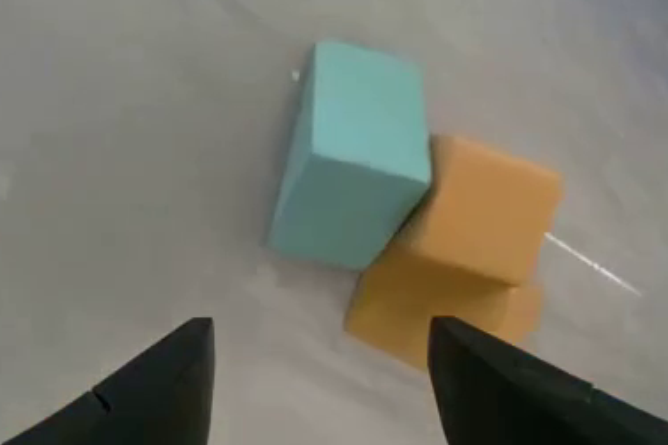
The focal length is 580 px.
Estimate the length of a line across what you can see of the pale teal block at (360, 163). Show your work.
Physical size ≈ 5.6 cm
Opposite edges: (336, 264), (386, 55)
Apparent size = √((386 − 336)² + (264 − 55)²) = 215 px
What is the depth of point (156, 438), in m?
0.07
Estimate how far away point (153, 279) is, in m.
0.16
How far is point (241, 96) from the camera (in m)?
0.15
